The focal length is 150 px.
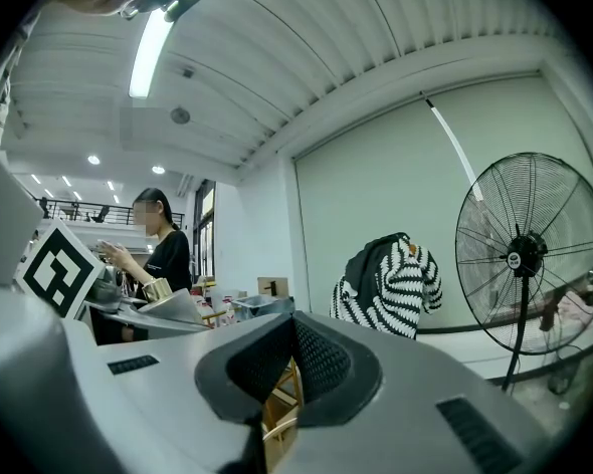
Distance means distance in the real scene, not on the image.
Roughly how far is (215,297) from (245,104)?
3.070 m

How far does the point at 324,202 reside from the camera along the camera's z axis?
5.385 feet

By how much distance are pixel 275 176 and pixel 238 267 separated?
150.9 cm

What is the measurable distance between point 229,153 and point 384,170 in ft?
6.992

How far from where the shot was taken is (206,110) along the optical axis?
4.171 feet

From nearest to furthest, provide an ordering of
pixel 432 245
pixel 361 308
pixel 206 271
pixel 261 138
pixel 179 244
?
pixel 179 244 < pixel 361 308 < pixel 432 245 < pixel 261 138 < pixel 206 271

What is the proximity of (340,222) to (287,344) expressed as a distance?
1.502m

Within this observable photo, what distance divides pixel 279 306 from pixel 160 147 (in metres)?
2.604

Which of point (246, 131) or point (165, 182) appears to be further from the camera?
point (165, 182)

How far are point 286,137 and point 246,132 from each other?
0.563 metres

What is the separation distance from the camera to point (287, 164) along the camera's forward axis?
1897mm

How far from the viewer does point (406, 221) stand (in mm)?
1098

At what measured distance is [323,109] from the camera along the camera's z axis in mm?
1372

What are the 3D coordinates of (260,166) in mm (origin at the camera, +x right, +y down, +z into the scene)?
(-536, -1078, 2153)

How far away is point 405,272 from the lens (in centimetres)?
59.4

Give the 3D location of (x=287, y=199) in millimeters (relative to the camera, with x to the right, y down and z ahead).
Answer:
(-99, -444, 1756)

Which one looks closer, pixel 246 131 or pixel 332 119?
pixel 332 119

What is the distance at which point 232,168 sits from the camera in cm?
239.4

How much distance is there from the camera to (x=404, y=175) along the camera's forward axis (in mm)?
1112

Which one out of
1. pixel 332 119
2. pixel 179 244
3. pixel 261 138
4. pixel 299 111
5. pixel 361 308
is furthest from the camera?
pixel 261 138

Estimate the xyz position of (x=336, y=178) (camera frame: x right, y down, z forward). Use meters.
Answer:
(0.430, -0.634, 1.560)

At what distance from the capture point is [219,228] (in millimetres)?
2946
